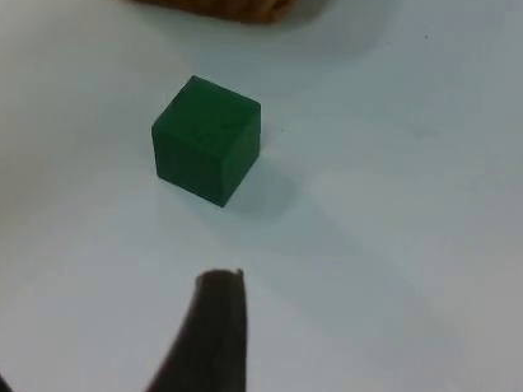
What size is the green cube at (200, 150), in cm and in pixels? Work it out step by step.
Real size ≈ 6.7 cm
Edge pixels: (182, 188), (230, 90)
Size in the image = sqrt((230 - 182)^2 + (188 - 90)^2) = 109 px
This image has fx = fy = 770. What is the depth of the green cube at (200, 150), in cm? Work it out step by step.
Distance = focal length * real size / size in the image = 770 * 6.7 / 109 = 47.3 cm
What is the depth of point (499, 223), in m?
0.460
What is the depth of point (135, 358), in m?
0.414
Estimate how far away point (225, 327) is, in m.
0.095
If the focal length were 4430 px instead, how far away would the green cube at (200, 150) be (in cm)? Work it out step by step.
Distance = focal length * real size / size in the image = 4430 * 6.7 / 109 = 272.3 cm
